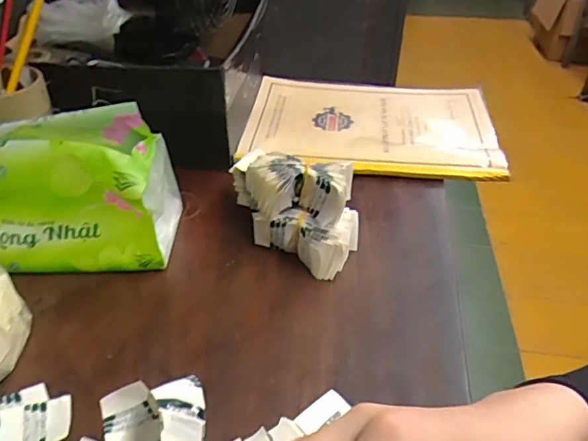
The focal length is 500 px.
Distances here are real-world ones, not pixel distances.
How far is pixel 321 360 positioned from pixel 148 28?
45.9 centimetres

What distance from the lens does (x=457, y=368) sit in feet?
1.175

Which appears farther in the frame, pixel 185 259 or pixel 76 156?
pixel 185 259

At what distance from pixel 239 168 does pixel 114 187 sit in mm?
136

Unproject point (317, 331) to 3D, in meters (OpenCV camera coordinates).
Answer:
(0.018, 0.085, 0.382)

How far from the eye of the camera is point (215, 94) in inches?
19.51

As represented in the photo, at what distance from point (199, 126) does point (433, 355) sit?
318 mm

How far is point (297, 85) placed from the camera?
68.6 cm

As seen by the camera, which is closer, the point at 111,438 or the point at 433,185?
the point at 111,438

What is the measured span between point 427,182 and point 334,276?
6.91 inches

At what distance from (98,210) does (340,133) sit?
314 mm

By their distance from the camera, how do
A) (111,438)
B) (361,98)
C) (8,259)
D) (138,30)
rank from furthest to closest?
(361,98) → (138,30) → (8,259) → (111,438)

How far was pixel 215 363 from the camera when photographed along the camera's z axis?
357 mm

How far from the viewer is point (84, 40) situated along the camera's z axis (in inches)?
25.11

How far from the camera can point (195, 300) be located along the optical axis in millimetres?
404

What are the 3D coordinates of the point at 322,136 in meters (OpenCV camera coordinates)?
(0.034, -0.103, 0.610)

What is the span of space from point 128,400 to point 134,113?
0.737 feet

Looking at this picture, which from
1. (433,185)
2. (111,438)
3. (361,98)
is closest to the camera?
(111,438)

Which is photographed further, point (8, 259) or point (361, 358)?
point (8, 259)

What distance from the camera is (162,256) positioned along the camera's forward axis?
1.373 ft

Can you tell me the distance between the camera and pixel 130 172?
384mm

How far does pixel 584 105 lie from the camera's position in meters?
2.237

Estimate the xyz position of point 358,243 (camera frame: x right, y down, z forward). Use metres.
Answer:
(0.059, 0.021, 0.458)
